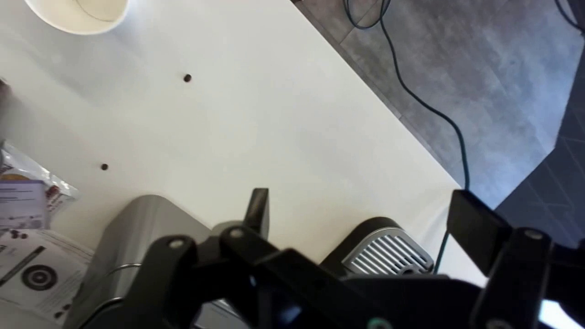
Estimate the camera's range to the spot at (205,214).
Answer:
53.1 centimeters.
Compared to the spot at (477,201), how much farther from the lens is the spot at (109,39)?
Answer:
26.7 centimeters.
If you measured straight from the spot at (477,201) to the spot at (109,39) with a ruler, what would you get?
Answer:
43.8 centimeters.
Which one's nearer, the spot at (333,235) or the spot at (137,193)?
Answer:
The spot at (137,193).
